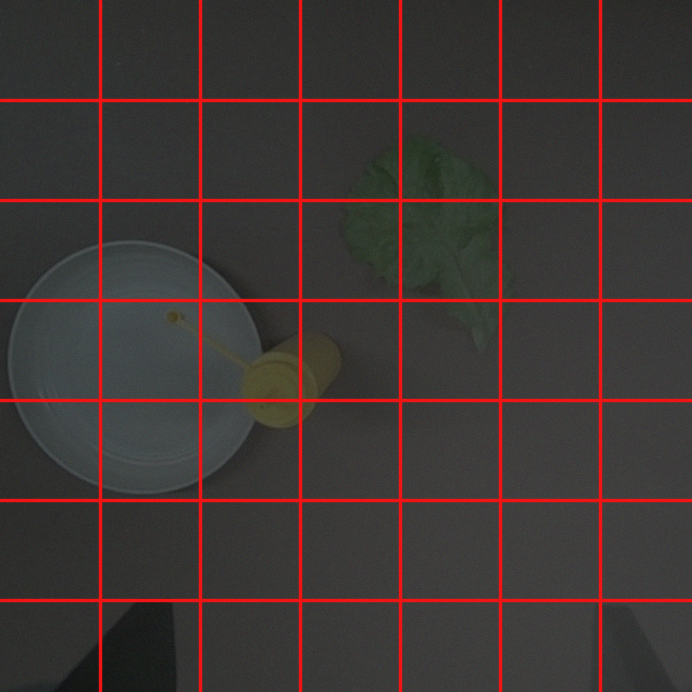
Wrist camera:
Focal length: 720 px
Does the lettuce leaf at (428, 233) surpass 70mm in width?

yes

